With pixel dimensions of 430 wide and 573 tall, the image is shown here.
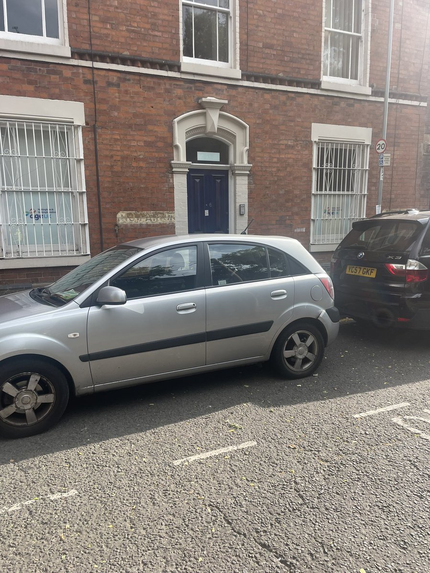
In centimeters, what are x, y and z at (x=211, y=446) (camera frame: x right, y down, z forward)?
(-2, 123, 329)

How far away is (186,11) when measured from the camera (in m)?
8.58

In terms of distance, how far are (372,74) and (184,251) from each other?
29.1 ft

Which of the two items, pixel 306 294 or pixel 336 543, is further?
pixel 306 294

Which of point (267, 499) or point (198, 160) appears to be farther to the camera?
point (198, 160)

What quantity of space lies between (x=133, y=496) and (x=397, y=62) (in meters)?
11.7

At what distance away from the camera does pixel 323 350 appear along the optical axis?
188 inches

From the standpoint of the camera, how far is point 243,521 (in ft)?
8.14

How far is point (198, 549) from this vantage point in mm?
2266

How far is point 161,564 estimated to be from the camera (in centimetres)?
217

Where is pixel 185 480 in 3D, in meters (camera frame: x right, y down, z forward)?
(-0.20, 1.30, 2.88)

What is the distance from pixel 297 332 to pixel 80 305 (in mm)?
2260

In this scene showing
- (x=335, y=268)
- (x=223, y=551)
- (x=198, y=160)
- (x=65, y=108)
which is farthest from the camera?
(x=198, y=160)

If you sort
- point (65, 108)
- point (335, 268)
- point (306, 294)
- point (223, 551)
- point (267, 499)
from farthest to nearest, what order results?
point (65, 108), point (335, 268), point (306, 294), point (267, 499), point (223, 551)

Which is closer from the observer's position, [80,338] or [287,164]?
[80,338]

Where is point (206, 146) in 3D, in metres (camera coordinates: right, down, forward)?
(-0.19, -3.00, 9.20)

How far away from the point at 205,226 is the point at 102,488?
280 inches

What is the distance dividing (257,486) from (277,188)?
7804 millimetres

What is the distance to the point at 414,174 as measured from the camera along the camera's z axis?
37.1 feet

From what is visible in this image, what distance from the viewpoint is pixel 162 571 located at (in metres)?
2.13

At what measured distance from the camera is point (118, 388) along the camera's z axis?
3.85 metres

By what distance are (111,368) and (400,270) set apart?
3.71 metres

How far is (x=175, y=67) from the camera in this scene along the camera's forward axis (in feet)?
27.6
